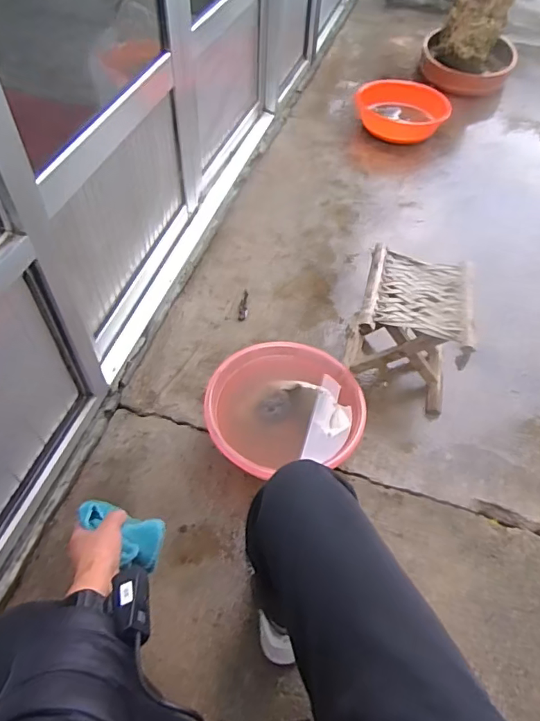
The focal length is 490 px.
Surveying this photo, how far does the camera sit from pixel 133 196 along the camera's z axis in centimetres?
115.1

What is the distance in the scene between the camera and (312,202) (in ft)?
5.389

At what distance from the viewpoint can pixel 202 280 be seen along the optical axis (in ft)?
4.546

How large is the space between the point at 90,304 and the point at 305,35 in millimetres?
1579

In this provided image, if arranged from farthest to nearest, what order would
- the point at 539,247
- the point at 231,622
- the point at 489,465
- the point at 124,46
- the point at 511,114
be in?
1. the point at 511,114
2. the point at 539,247
3. the point at 124,46
4. the point at 489,465
5. the point at 231,622

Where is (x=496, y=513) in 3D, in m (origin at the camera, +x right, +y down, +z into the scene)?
(0.459, 0.310, 0.999)

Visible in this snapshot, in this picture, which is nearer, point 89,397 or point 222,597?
point 222,597

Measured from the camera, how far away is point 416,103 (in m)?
1.879

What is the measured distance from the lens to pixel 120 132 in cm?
102.6

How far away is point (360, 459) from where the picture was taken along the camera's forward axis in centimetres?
106.5

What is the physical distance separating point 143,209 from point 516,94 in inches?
70.17

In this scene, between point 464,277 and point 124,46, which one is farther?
point 124,46

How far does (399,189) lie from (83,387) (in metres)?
1.222

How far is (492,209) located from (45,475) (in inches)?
59.71

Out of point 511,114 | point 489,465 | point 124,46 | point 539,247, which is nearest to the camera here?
point 489,465

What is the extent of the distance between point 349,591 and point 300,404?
23.24 inches

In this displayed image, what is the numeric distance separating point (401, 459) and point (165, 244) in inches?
32.47

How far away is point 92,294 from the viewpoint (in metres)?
1.109

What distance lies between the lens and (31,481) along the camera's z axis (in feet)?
3.188

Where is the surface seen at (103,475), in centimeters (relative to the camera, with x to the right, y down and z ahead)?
(-36.3, 25.1, 108.8)

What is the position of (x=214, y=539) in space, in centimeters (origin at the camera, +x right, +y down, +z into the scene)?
(-11.3, 36.4, 101.4)

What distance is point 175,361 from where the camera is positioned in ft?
4.227

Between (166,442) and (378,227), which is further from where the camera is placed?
(378,227)
